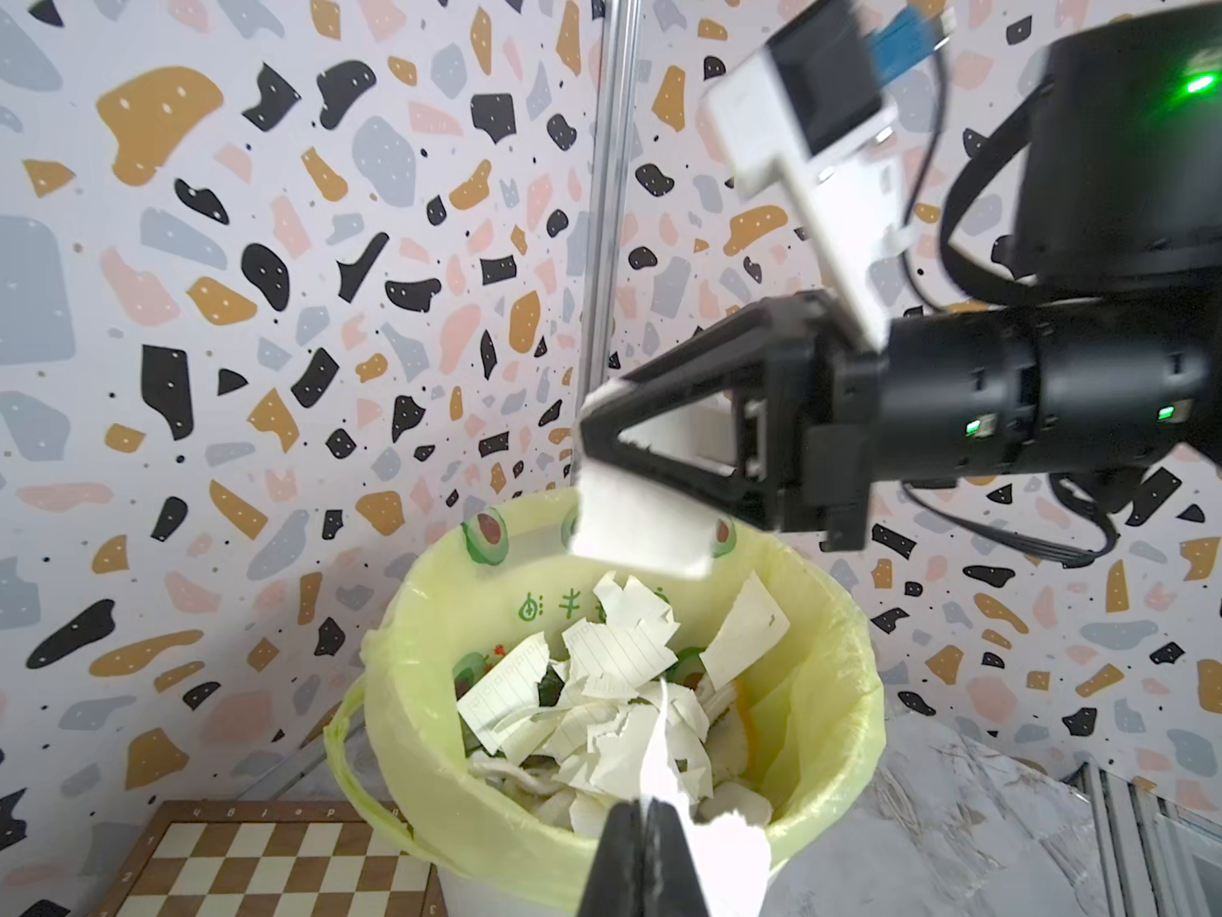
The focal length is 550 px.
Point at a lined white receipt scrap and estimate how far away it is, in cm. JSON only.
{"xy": [754, 628], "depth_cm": 38.7}
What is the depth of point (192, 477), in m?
0.392
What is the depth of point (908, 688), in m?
0.726
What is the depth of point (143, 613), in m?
0.388
